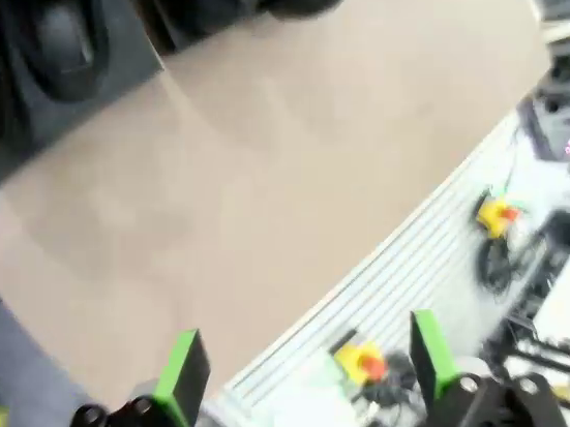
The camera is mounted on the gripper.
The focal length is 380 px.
With the spot at x=92, y=343 as zero, what's the depth of the spot at x=482, y=107?
252 mm
How far away from the viewer does the spot at x=373, y=348 sit?
690 mm
Looking at this photo, would you say the spot at x=228, y=104 is nearer to the camera than the spot at x=37, y=420?
Yes
The spot at x=456, y=331 — depth?
892 mm
What's the depth to the spot at x=565, y=227?
2350 mm
Say how far the spot at x=92, y=343 is from the spot at x=565, y=227.
3101 mm
